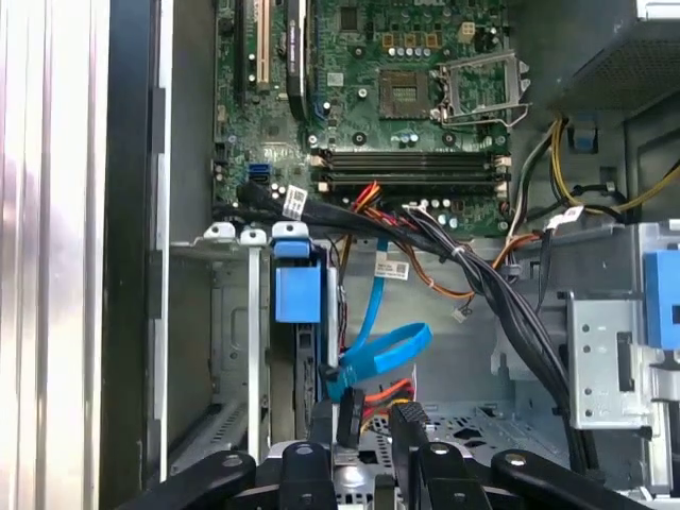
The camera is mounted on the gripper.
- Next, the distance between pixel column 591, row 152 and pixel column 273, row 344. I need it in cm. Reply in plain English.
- 32.5cm or so.
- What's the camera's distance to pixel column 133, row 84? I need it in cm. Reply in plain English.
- It's about 18.9cm away.
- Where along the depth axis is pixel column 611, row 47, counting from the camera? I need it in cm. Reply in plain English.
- Approximately 23.8cm.
